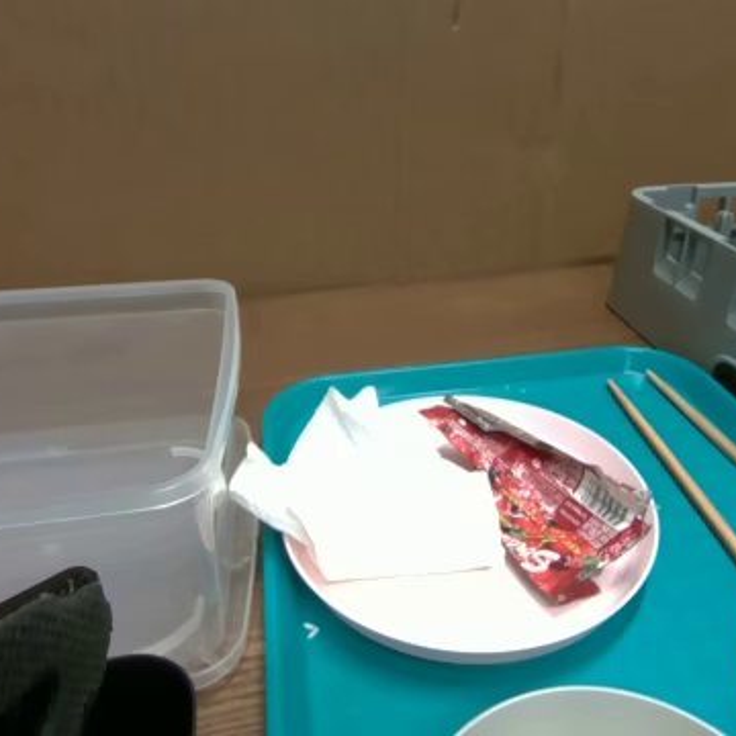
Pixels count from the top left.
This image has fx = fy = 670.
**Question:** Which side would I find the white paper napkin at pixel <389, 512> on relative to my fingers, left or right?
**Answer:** left

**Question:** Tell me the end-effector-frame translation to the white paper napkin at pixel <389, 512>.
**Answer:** left by 1.9cm, then down by 12.9cm, then forward by 18.6cm

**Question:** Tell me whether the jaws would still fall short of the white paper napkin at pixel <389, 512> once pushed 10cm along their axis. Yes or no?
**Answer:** yes

